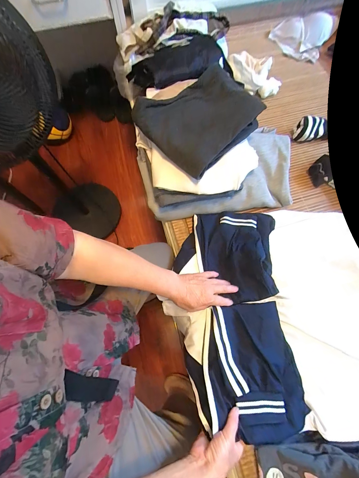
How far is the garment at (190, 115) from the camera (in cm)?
47.8
